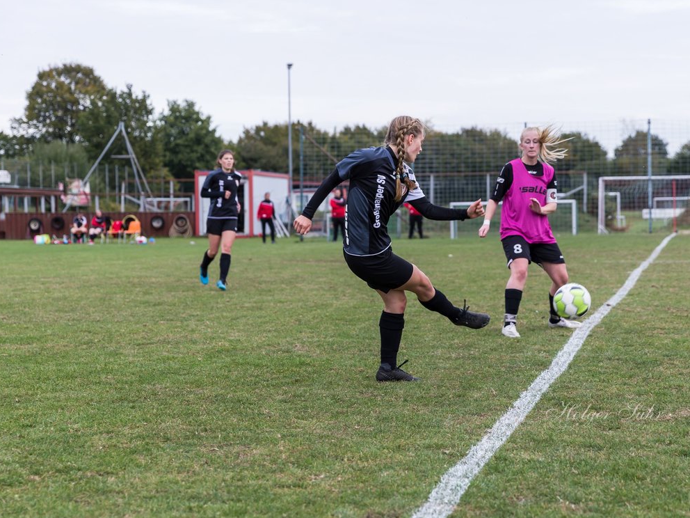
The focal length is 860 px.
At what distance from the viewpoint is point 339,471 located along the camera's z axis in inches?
144

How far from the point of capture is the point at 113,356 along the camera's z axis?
656 cm

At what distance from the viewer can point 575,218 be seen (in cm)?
3048

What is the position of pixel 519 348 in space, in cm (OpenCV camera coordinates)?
(136, 70, 665)

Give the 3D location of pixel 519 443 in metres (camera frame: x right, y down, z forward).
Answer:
(0.82, 0.87, 3.99)

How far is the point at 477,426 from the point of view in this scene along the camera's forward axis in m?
4.34

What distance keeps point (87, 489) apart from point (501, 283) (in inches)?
353

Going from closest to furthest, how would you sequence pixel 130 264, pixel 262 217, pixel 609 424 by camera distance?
pixel 609 424
pixel 130 264
pixel 262 217

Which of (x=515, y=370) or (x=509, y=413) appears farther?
(x=515, y=370)

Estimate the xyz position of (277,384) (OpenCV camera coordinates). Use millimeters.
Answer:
(-428, 802, 5496)

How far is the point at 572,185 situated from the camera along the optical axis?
105ft

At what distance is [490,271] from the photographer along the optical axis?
45.4 ft

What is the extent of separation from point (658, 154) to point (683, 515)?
28.7 metres

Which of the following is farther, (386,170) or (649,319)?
(649,319)

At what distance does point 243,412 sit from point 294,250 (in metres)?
17.1

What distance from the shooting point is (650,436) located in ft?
13.3

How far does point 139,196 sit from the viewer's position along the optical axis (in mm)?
44972

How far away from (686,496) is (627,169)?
94.9 ft

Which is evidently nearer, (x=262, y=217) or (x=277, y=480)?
(x=277, y=480)

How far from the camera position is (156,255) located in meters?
20.7

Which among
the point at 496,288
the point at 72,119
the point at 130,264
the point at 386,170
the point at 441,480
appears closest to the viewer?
the point at 441,480

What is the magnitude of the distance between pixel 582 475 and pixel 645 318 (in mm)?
4877

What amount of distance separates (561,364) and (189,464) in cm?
306
